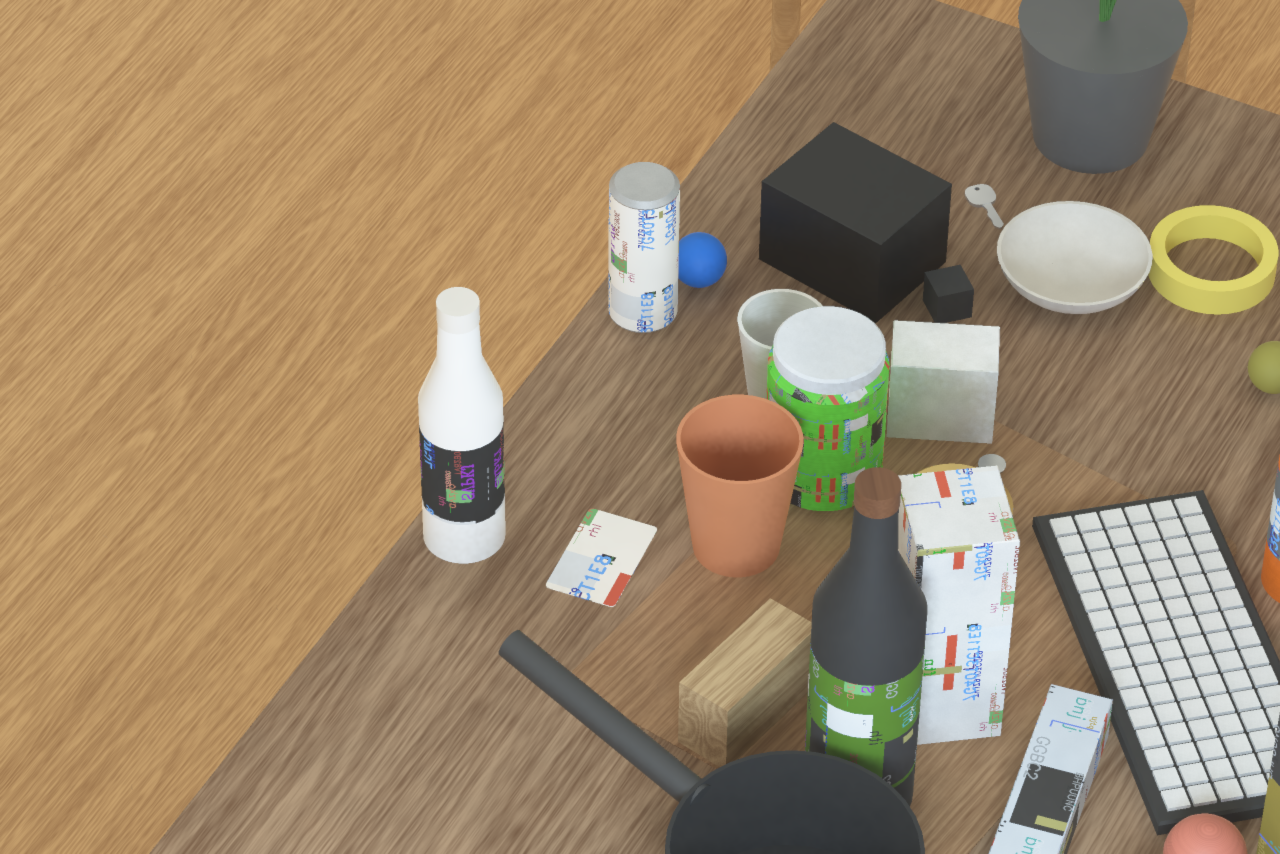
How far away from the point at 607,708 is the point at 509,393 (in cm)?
132.3

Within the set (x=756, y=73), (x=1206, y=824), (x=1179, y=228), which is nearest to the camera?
(x=1206, y=824)

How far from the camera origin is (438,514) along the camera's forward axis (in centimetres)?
316.1

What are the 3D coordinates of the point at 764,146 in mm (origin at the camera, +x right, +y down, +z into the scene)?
(100, -224, 3520)

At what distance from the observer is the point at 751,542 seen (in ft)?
10.332

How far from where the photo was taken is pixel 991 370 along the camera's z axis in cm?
322.8

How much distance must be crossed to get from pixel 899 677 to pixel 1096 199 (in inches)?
27.31

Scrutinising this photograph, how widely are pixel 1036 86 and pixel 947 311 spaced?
8.47 inches

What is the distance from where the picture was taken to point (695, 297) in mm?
3393

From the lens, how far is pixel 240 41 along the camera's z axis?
4.618 meters

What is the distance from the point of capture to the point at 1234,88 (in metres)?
4.577

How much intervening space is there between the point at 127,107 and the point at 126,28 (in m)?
0.128

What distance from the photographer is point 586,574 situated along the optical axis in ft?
10.437

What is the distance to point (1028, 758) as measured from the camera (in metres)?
3.006

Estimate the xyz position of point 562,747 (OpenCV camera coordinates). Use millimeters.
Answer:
(-54, 223, 3064)

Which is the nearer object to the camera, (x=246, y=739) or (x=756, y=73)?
(x=246, y=739)

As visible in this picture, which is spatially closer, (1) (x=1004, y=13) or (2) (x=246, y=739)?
(2) (x=246, y=739)
